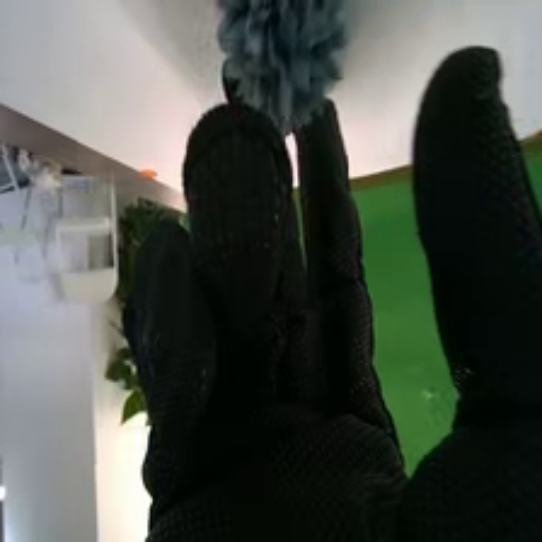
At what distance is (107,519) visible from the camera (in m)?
2.337

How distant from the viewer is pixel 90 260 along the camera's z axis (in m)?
2.460

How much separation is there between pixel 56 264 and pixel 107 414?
0.854 meters

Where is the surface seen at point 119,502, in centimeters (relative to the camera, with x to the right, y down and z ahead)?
(-139.6, 119.0, 245.7)

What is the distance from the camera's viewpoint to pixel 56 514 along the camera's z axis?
2.280 meters

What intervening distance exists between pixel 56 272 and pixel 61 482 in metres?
1.004

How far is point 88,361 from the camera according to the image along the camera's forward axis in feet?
7.539

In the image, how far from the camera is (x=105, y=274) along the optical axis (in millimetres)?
2344

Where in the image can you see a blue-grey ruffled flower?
(284,54)

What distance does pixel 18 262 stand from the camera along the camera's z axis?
2384mm

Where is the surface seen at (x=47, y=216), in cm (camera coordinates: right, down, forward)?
(-197.8, -25.8, 236.4)

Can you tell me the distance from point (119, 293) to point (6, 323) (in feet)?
3.065

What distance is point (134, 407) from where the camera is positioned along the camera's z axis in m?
2.504

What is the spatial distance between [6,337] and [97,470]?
1073mm

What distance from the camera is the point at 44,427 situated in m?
2.312
